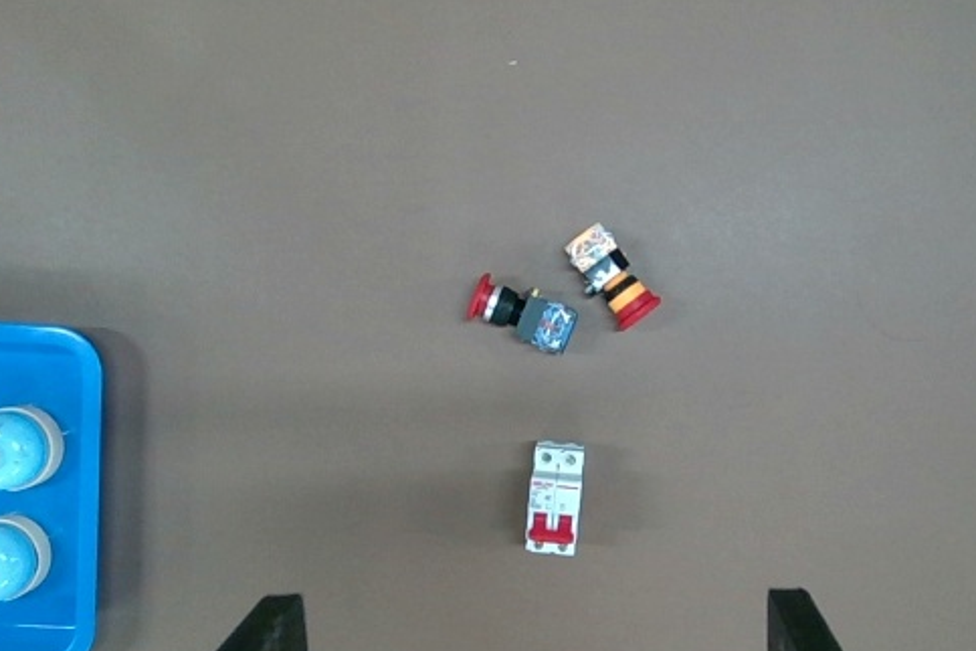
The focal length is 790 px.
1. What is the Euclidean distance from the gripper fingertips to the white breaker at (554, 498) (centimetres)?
roughly 38.4 cm
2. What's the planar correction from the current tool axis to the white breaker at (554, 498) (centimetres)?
left 0.9 cm; down 10.7 cm
